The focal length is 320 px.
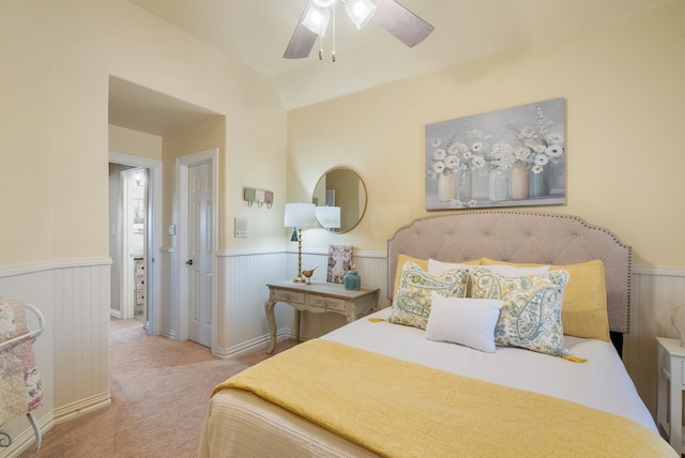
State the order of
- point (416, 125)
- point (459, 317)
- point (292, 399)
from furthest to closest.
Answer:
point (416, 125), point (459, 317), point (292, 399)

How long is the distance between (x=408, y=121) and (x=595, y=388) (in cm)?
230

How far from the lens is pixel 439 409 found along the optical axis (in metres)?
1.06

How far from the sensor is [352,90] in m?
3.17

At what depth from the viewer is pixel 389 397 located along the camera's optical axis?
1.14 m

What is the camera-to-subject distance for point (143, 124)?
11.0 ft

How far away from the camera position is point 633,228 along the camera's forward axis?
2.04 metres

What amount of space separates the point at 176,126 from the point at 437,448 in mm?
3690

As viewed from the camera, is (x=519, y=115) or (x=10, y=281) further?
(x=519, y=115)

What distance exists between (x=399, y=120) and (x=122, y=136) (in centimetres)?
292

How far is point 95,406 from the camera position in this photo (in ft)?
7.40

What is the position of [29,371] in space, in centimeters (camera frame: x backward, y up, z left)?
(-152, -68, 148)

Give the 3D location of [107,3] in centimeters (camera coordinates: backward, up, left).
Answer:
(-224, 157, 164)

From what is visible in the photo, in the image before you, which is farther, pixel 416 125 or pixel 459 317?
pixel 416 125

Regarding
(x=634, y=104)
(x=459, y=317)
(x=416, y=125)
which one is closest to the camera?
(x=459, y=317)

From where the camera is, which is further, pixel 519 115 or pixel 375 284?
pixel 375 284

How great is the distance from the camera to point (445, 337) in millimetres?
1724

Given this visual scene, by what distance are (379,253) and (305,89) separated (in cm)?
187

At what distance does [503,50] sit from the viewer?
2.43 metres

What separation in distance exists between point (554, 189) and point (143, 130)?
3.96 metres

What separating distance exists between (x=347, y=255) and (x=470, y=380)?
199 cm

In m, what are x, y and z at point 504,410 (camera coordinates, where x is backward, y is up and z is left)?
(-1.05, -0.59, -0.53)

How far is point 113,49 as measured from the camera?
90.4 inches
